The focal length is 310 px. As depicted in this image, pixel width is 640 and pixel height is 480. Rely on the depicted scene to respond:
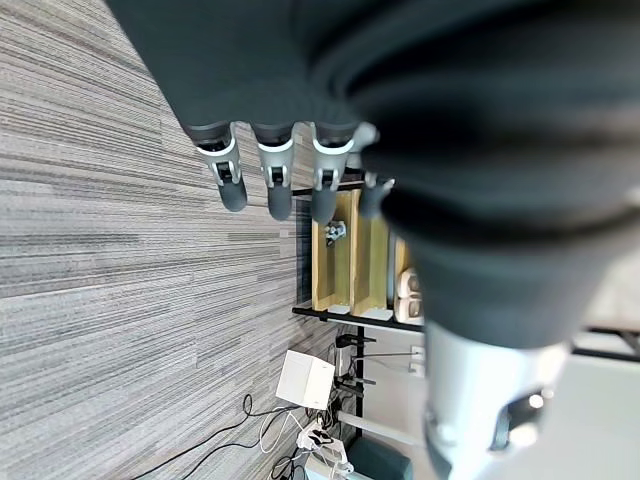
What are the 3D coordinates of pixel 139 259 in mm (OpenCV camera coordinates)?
(-455, -2, 752)

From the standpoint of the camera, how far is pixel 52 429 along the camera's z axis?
60.6 centimetres

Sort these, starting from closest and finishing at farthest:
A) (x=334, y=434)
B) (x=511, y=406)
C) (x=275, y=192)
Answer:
(x=511, y=406) < (x=275, y=192) < (x=334, y=434)

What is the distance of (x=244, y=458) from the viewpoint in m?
1.159

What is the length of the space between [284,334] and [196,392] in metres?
0.477

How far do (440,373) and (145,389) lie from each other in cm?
91.7

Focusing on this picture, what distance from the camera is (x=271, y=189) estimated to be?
17.7 cm

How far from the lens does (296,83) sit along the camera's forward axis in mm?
72

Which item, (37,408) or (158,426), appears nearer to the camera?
(37,408)

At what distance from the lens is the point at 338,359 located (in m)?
1.888

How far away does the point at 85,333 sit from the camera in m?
0.656

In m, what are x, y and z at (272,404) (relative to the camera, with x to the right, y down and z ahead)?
(-0.232, 0.607, 1.312)

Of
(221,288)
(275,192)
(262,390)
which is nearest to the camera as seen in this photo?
(275,192)

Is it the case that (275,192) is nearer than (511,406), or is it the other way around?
(511,406)

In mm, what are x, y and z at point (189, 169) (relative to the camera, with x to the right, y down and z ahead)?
(-383, -252, 862)

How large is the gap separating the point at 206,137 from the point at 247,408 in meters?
1.238

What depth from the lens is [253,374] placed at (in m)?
1.185

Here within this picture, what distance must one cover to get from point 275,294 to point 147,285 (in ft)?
1.859

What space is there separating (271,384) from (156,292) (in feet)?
2.268

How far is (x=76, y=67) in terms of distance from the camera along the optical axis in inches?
23.61

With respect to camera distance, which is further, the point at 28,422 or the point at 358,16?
the point at 28,422

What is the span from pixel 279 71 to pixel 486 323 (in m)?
0.069

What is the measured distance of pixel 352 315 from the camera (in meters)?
1.316
